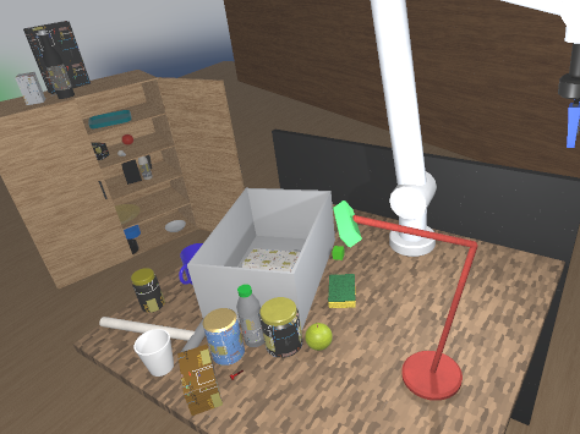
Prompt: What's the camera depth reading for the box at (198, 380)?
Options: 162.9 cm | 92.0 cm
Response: 92.0 cm

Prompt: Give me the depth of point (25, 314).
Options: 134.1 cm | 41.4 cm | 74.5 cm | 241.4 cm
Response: 241.4 cm

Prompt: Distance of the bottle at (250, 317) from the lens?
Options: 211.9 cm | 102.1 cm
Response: 102.1 cm

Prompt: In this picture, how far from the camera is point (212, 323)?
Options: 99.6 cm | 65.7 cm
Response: 99.6 cm

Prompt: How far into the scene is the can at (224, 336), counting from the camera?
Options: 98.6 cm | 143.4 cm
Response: 98.6 cm

